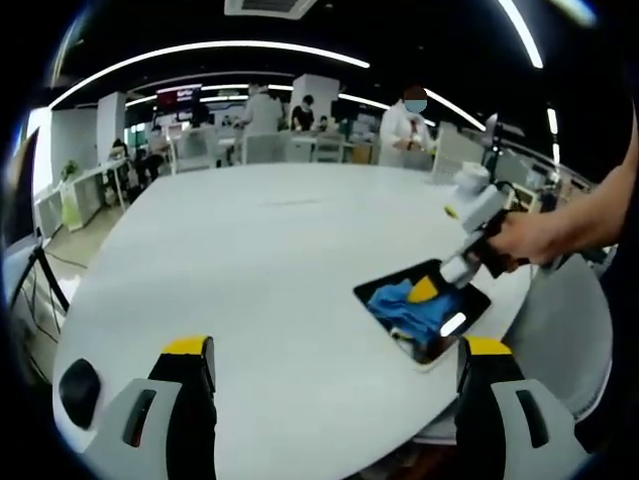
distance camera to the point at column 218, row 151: 1913 mm
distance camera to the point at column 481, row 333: 239 mm
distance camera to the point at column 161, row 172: 2916 mm
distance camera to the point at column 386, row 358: 220 mm
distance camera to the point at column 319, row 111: 4383 mm
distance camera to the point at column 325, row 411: 162 mm
